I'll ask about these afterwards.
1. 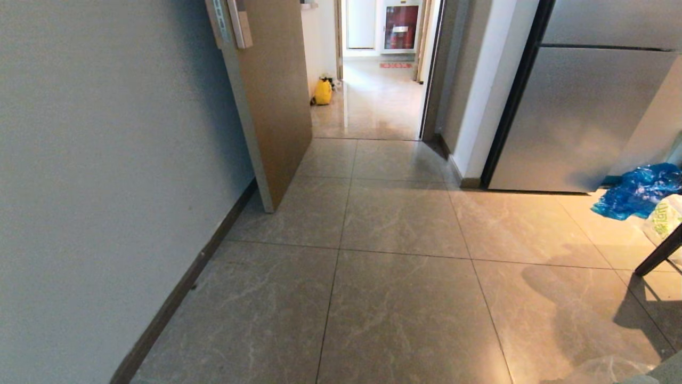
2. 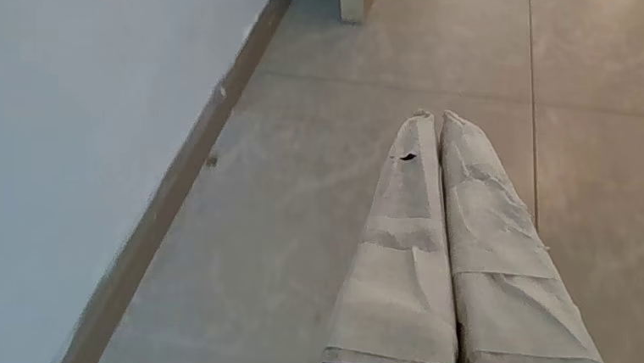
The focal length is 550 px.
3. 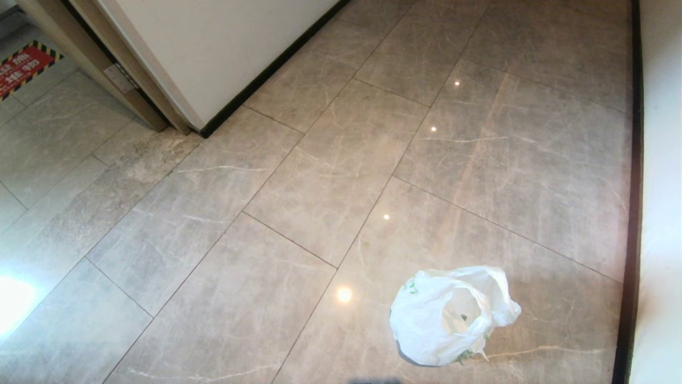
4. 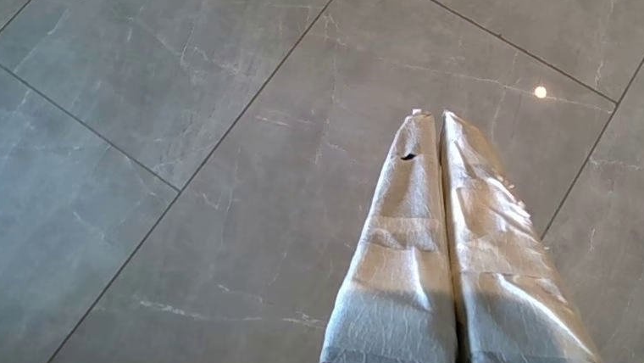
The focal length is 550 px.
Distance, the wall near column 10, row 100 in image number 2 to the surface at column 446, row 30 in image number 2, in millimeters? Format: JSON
{"estimate_mm": 970}
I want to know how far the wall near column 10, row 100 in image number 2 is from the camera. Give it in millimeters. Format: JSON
{"estimate_mm": 612}
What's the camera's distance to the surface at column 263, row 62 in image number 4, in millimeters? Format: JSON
{"estimate_mm": 776}
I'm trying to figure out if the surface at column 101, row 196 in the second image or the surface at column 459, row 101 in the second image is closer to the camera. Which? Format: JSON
{"estimate": "surface at column 101, row 196 in the second image"}
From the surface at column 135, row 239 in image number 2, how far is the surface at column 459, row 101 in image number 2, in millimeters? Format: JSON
{"estimate_mm": 666}
